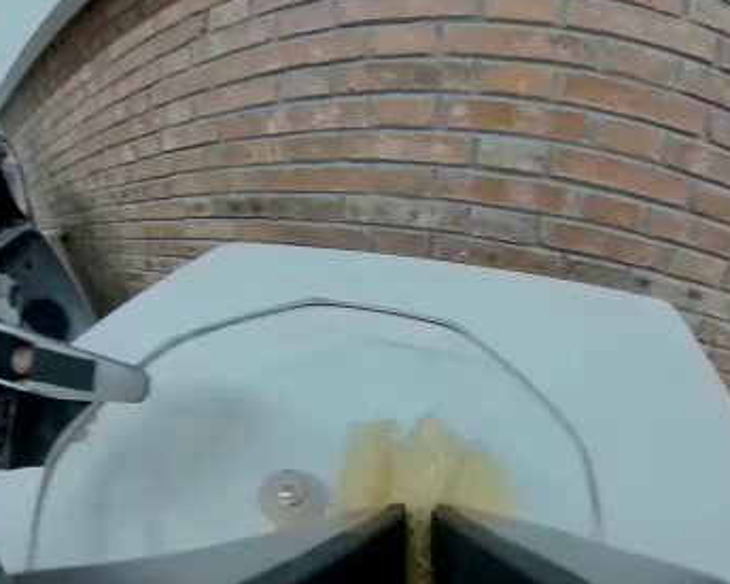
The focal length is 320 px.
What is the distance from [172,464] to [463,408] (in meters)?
0.246

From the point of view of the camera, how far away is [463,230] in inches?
23.02

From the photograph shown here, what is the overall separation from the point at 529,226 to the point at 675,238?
270 millimetres

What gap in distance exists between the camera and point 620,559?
0.044 metres

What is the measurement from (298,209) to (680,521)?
0.779 metres

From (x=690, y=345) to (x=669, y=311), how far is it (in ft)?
0.285

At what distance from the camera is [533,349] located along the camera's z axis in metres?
0.306

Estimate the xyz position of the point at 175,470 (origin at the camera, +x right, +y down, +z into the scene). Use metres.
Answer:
(-0.156, 0.133, 0.217)

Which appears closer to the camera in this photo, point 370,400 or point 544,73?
point 370,400

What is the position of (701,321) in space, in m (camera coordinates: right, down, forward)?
(0.659, 0.028, 0.432)

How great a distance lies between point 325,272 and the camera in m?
0.502

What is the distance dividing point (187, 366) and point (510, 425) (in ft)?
1.082

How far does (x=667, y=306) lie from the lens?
14.18 inches

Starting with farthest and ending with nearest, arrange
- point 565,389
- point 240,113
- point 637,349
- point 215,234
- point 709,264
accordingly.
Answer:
point 215,234 > point 240,113 > point 709,264 > point 637,349 > point 565,389

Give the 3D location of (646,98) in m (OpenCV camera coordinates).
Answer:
(0.410, -0.323, 0.358)

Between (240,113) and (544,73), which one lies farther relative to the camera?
(240,113)

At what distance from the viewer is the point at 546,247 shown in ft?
1.739

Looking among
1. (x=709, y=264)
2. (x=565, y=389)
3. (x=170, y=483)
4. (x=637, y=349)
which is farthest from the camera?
(x=709, y=264)

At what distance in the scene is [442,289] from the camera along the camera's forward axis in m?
0.431

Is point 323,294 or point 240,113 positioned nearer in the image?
point 323,294

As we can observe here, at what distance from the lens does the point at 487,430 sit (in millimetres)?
225

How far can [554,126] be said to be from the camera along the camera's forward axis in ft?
1.454

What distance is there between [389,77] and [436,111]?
0.101m
